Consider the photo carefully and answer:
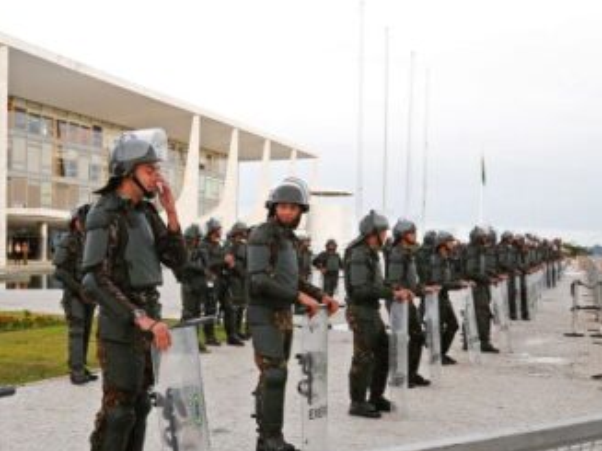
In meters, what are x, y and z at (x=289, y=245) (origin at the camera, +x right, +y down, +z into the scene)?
(-0.10, 0.16, 6.57)

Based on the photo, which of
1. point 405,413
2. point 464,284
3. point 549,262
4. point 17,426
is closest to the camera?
point 17,426

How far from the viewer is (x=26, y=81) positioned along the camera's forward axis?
48862 millimetres

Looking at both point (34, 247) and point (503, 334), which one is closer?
point (503, 334)

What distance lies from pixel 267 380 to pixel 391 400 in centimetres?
338

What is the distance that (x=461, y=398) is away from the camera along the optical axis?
9.68 m

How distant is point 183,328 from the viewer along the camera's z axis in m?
4.79

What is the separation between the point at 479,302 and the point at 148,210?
410 inches

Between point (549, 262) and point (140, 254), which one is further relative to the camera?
point (549, 262)

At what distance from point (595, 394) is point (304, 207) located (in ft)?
17.9

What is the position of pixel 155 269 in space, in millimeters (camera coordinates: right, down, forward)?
(-901, 273, 4997)

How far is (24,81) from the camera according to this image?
48813 millimetres

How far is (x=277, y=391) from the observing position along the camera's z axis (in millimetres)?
6308

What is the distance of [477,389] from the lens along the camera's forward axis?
10403 millimetres

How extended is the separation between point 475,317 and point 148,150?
10823 mm

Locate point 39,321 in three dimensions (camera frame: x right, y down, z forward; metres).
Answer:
(-5.23, 1.92, 15.84)

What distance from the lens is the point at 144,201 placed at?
5188mm

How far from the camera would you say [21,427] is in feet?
23.2

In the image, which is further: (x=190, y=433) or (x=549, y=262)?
(x=549, y=262)

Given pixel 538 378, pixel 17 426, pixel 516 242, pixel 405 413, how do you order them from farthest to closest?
pixel 516 242 > pixel 538 378 > pixel 405 413 > pixel 17 426

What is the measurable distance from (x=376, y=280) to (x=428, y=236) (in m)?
6.84

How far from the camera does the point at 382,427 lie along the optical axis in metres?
7.83

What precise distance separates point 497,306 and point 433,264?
74.8 inches
